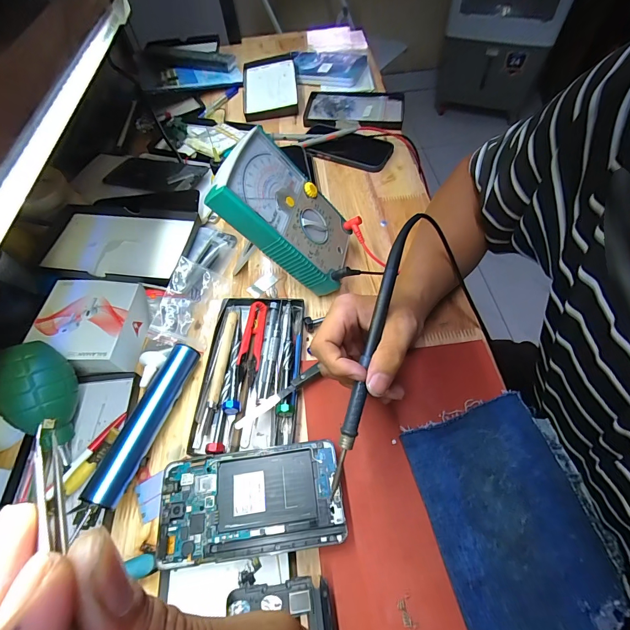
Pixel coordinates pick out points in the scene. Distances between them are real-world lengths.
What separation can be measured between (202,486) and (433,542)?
7.61 inches

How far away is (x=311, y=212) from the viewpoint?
0.38m

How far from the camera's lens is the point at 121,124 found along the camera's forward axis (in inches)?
25.66

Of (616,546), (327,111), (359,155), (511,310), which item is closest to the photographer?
(616,546)

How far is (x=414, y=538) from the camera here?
0.27m

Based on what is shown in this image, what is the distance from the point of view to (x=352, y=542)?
0.898 feet

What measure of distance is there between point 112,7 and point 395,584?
40.6cm

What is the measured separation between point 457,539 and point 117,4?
1.354ft

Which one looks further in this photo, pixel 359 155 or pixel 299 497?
pixel 359 155

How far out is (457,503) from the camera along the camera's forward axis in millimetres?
281

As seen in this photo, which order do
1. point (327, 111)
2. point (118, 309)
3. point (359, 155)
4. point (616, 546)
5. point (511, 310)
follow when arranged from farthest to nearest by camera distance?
1. point (511, 310)
2. point (327, 111)
3. point (359, 155)
4. point (118, 309)
5. point (616, 546)

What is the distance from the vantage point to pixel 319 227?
38.3 centimetres

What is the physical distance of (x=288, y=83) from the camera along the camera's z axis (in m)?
0.71

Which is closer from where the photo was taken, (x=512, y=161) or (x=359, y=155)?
(x=512, y=161)

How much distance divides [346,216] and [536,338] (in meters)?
1.11

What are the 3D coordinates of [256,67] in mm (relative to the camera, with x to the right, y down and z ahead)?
(-124, -528, 726)

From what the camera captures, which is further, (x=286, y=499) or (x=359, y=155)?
(x=359, y=155)

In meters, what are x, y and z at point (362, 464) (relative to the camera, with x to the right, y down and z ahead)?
(0.042, 0.133, 0.303)

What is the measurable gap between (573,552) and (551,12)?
1986 millimetres

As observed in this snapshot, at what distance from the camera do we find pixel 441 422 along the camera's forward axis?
1.039 ft

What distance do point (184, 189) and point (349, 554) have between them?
47.8cm

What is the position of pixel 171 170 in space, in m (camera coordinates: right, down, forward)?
(-0.225, -0.226, 0.532)

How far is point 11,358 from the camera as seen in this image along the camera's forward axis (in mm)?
292
